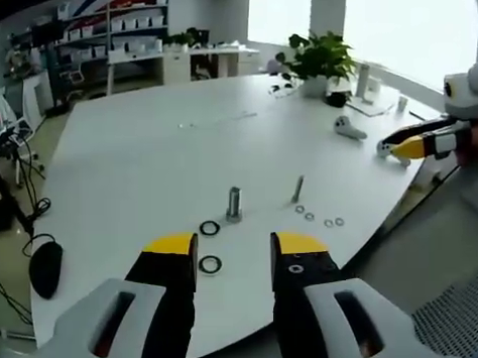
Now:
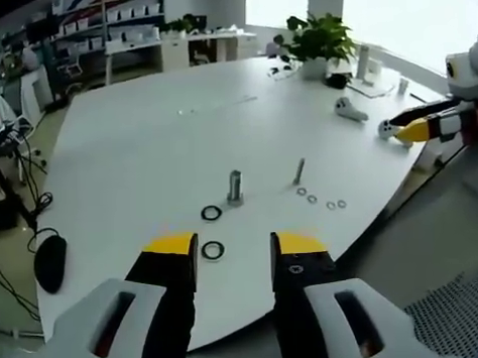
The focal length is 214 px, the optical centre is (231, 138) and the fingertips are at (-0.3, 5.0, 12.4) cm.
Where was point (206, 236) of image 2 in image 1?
[204, 250]
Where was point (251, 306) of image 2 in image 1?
[251, 315]
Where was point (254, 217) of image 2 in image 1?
[252, 233]
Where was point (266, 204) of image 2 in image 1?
[265, 220]
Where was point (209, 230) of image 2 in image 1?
[207, 244]
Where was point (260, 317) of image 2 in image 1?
[260, 328]
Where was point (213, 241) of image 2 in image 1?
[211, 255]
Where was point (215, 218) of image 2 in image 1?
[213, 233]
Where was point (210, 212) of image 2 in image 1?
[208, 227]
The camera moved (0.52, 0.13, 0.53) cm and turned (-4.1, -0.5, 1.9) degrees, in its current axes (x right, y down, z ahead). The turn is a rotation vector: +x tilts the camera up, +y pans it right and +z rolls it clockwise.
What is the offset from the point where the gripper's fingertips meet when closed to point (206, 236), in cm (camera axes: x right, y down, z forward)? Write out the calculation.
Same point in image 1: (204, 250)
Lens distortion: too large to triangulate
Estimated depth ≈ 31.5 cm
Right of the camera ≈ -4.0 cm
Down from the camera ≈ 15.6 cm
Offset = (right, down, depth) − fingertips = (-4.0, 15.6, 31.5) − (-0.3, 5.0, 12.4) = (-3.7, 10.6, 19.1) cm
If I closed now, would that point be between the fingertips? no
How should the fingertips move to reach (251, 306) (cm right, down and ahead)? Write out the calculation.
Same point in image 1: (251, 315)
Lens distortion: too large to triangulate
Estimated depth ≈ 21.7 cm
Right of the camera ≈ 2.6 cm
Down from the camera ≈ 22.0 cm
Offset = (right, down, depth) − fingertips = (2.6, 22.0, 21.7) − (-0.3, 5.0, 12.4) = (2.9, 17.0, 9.3) cm
If I closed now, would that point be between the fingertips? no
